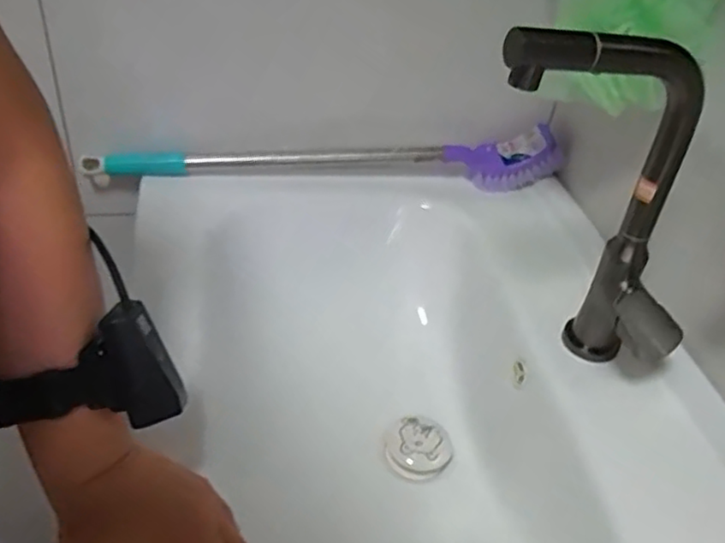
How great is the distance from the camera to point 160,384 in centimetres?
38.4

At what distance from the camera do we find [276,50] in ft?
2.71

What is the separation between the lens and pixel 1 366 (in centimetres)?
36.8

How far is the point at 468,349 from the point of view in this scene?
2.223 ft

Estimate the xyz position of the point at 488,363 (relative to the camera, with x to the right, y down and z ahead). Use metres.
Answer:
(0.128, 0.094, 0.664)

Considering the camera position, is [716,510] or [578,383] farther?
[578,383]

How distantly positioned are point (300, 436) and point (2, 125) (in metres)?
0.44

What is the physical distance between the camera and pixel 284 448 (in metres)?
0.68

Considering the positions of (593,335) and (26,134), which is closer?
(26,134)

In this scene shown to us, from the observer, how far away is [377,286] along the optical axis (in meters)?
0.72

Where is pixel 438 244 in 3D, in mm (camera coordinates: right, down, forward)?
(86, -30, 732)

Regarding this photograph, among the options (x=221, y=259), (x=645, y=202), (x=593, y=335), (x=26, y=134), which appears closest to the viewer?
(x=26, y=134)

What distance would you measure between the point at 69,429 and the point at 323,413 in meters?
0.33

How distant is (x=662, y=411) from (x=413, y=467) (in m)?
0.23

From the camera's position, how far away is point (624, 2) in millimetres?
532

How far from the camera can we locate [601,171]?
0.75m

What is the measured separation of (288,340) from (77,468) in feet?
1.14

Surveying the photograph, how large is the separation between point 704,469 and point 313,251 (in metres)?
0.44

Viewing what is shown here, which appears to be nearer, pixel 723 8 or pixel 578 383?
pixel 723 8

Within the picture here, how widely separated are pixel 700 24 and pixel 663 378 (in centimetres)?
28.8

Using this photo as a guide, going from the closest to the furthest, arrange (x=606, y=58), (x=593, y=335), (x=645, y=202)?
(x=606, y=58) < (x=645, y=202) < (x=593, y=335)

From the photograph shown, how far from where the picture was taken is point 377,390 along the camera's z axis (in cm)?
69.0

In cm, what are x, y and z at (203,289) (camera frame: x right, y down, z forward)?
(-18.1, 2.0, 73.9)
